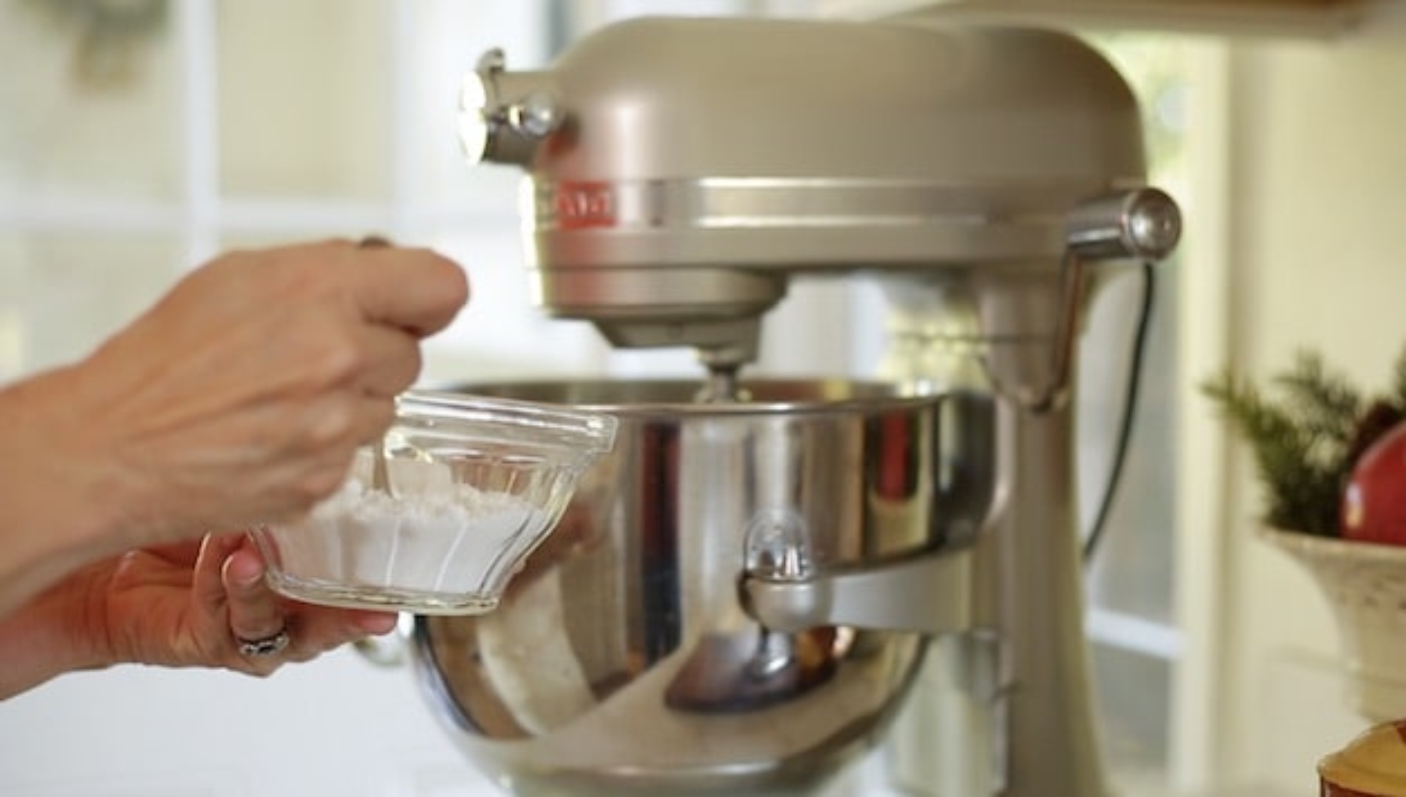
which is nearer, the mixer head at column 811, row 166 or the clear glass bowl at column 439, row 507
The clear glass bowl.
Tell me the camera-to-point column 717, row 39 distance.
Approx. 1.21 metres.
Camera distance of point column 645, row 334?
Approx. 1.25 metres.
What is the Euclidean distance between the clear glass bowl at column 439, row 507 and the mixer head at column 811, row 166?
Approx. 0.30 metres.
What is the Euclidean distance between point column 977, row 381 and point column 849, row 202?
Approx. 0.14 metres.
